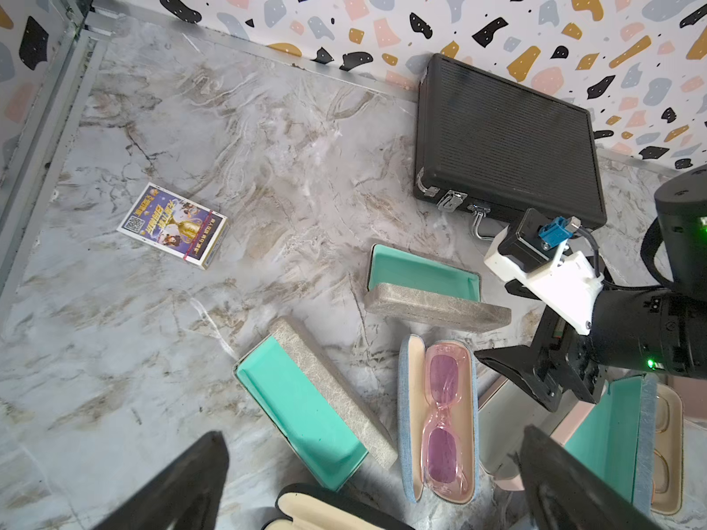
### 120 millimeters wide hole, the card box pass or not
Reply YES or NO.
YES

